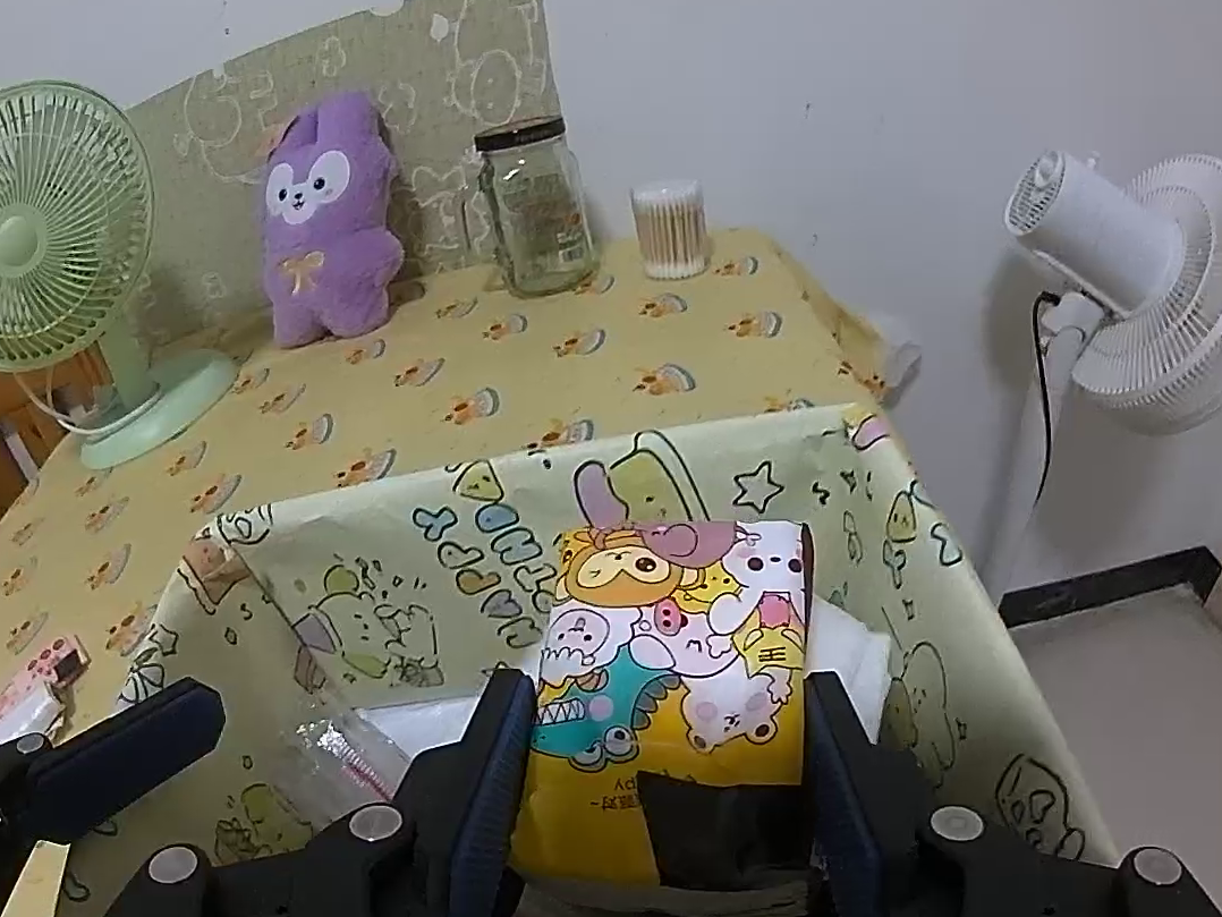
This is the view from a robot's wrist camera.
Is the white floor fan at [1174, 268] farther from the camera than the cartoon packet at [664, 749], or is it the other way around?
the white floor fan

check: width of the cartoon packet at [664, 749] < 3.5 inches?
yes

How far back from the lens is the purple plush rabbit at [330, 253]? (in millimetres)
508 millimetres

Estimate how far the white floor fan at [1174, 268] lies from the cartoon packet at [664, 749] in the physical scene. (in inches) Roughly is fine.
25 inches

